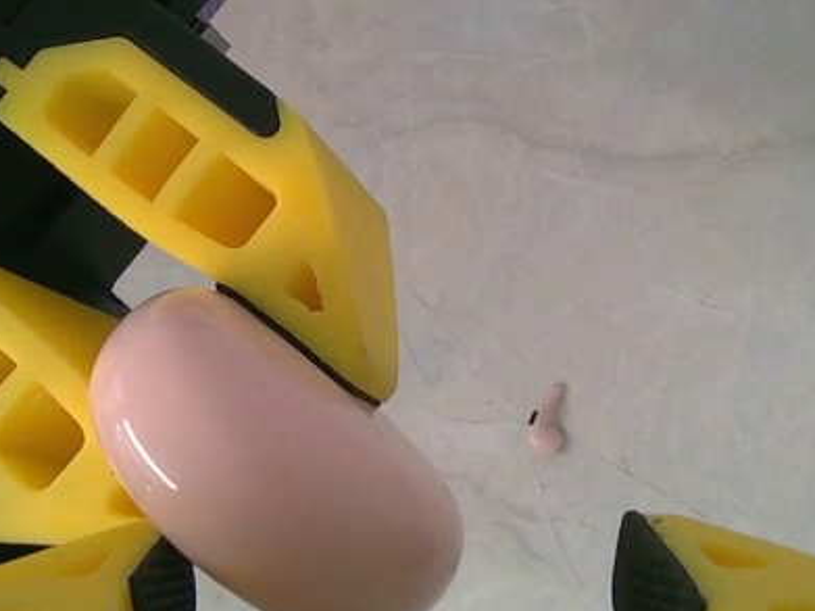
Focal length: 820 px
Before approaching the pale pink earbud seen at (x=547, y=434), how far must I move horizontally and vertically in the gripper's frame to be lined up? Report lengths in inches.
In gripper coordinates, pointing the fingers straight at the pale pink earbud seen at (x=547, y=434) calls for a shift of 2.6 in right and 6.4 in down.
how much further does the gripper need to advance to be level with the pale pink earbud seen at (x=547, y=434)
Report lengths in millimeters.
Only counting the approach direction, the pale pink earbud seen at (x=547, y=434) is forward of the fingertip plane by 224 mm.
